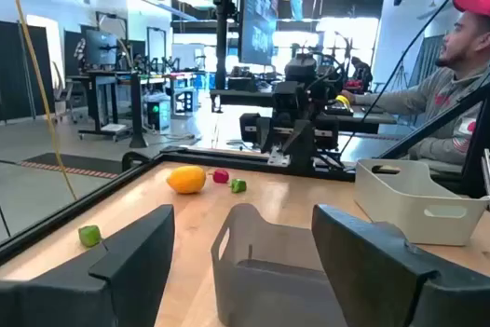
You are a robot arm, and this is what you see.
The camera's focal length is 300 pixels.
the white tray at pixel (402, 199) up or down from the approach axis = Down.
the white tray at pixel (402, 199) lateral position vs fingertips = 26 cm right.
